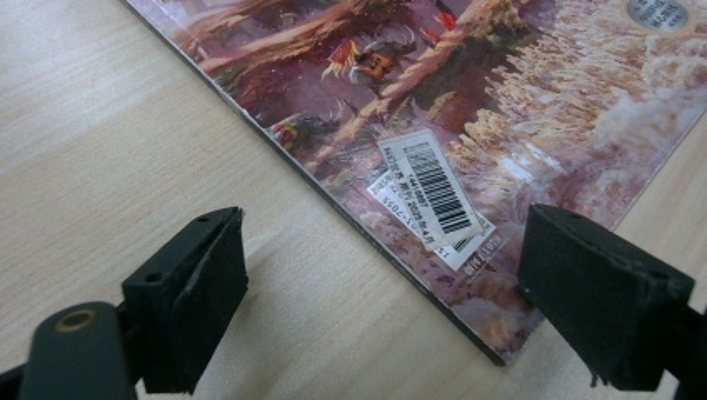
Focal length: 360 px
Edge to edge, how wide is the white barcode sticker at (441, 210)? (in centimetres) 1.9 centimetres
